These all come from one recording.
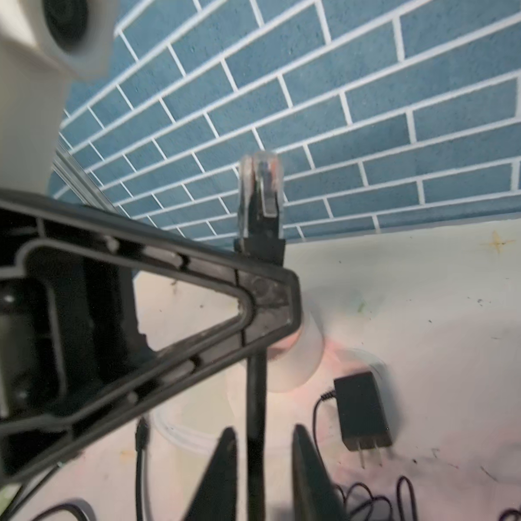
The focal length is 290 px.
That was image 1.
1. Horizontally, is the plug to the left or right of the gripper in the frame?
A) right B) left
A) right
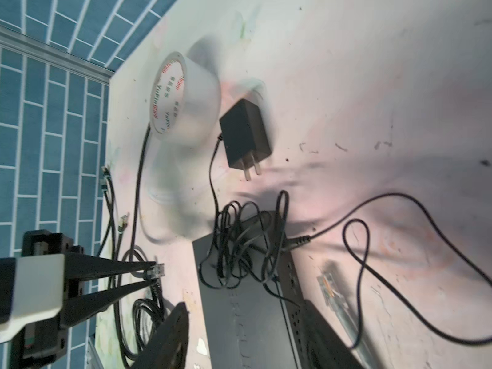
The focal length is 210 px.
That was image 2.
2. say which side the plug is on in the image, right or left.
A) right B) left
B) left
